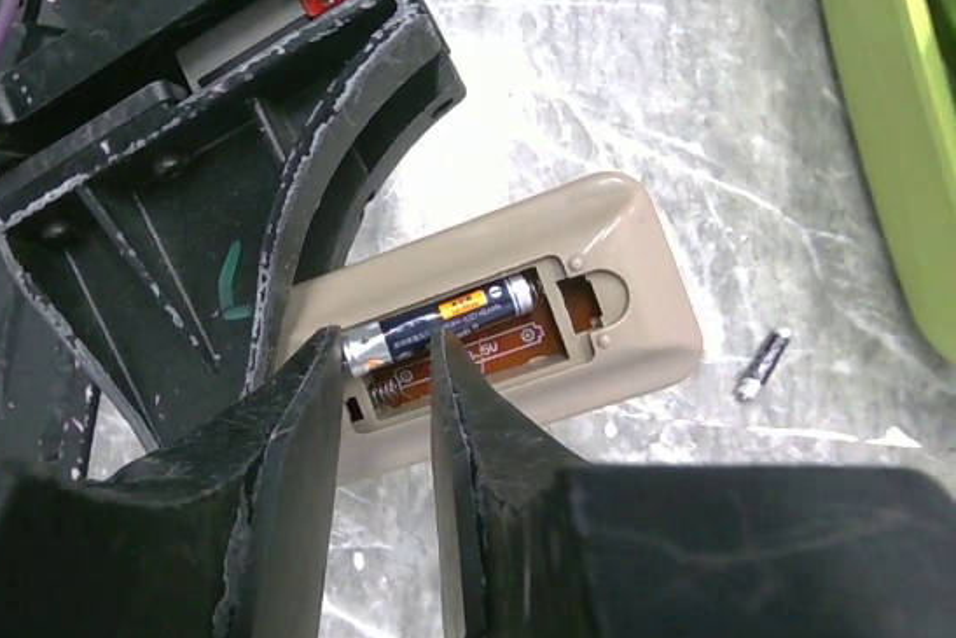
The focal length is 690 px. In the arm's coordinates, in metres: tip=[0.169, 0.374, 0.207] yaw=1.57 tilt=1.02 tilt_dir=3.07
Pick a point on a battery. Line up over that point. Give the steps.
Battery: pixel (390, 339)
Spot straight below the gripper: (384, 347)
Error right in the image ≈ 0.001 m
Error up in the image ≈ 0.002 m
Image right, in the arm's axes = (cos(yaw), sin(yaw)) = (cos(1.57), sin(1.57)) = (0.001, 1.000)
Image up, in the arm's axes = (-sin(yaw), cos(yaw)) = (-1.000, 0.001)
Move = error right × image right + error up × image up = 0.001 × (0.001, 1.000) + 0.002 × (-1.000, 0.001) = (-0.002, 0.001) m
Target = tip + move = (0.169, 0.374) + (-0.002, 0.001) = (0.167, 0.375) m
Length of the move = √((-0.002)² + 0.001²) = 0.002 m
Lined up to begin with (within 0.02 m)? 0.002 < 0.02, so yes
